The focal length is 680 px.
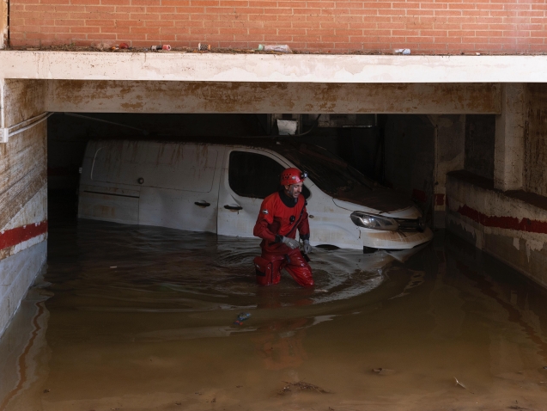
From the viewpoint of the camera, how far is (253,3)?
6.83 metres

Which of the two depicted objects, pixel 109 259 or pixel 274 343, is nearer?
pixel 274 343

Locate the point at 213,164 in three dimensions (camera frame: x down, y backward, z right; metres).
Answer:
(-0.64, -10.63, -0.94)

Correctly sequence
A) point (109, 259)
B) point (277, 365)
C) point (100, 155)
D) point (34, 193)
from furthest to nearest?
point (100, 155) → point (109, 259) → point (34, 193) → point (277, 365)

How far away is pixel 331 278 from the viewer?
8725 millimetres

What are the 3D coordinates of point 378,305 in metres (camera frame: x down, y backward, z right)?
(1.14, -7.74, 1.19)

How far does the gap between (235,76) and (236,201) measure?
4155 mm

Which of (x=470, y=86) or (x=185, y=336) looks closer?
(x=185, y=336)

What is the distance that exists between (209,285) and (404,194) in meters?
4.61

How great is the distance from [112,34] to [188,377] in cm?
342

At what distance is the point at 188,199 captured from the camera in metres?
10.9

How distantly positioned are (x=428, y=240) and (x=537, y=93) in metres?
2.72

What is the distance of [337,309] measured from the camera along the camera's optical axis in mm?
7550

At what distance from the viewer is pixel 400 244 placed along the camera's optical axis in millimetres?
9932

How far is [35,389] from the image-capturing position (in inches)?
217

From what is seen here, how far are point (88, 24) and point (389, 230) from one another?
525 cm

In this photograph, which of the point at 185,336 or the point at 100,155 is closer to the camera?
the point at 185,336

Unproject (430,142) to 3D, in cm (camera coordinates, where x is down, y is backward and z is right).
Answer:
(-111, -1198, 277)

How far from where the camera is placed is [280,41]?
688 cm

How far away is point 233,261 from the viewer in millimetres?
9490

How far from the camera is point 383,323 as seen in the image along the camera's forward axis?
715 cm

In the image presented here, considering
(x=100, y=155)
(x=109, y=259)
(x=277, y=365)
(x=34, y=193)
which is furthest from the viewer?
(x=100, y=155)

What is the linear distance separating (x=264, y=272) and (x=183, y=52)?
116 inches
